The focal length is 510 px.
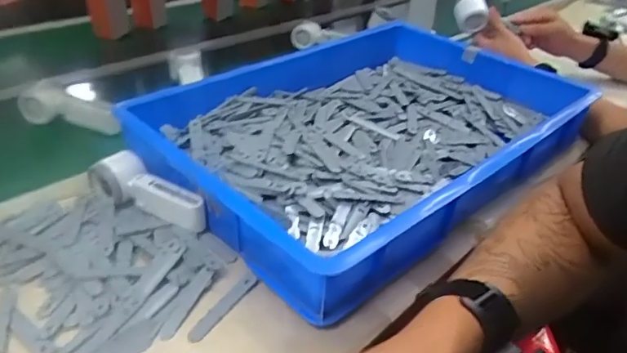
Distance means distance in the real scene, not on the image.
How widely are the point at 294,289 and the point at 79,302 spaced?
0.208 meters

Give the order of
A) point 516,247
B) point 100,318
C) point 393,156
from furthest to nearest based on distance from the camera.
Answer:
point 393,156 → point 100,318 → point 516,247

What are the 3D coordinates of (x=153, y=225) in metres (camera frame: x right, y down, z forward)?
(-0.183, 0.056, 0.579)

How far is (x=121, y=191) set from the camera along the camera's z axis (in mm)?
615

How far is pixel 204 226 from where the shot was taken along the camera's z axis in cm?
58.0

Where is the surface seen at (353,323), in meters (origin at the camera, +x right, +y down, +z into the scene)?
(0.039, 0.143, 0.492)

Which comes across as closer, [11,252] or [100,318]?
[100,318]

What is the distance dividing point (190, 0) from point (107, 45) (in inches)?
12.61

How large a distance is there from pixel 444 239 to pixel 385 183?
97 mm

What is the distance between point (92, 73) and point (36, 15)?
420 millimetres

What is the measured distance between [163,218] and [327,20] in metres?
0.962

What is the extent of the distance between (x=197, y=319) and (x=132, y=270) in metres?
0.095

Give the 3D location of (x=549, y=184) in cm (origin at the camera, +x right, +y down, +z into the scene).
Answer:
(20.0, 0.7, 42.9)

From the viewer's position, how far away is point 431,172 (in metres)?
0.644

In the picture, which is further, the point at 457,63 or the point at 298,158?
the point at 457,63

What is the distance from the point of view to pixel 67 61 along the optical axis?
122.8 cm

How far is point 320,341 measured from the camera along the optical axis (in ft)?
1.559

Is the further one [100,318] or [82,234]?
[82,234]

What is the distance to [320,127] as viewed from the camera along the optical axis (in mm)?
715

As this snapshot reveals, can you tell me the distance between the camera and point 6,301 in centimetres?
49.2

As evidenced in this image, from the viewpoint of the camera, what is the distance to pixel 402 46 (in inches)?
37.90

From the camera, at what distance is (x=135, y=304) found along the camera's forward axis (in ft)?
1.622

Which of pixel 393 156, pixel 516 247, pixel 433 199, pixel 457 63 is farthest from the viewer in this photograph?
pixel 457 63
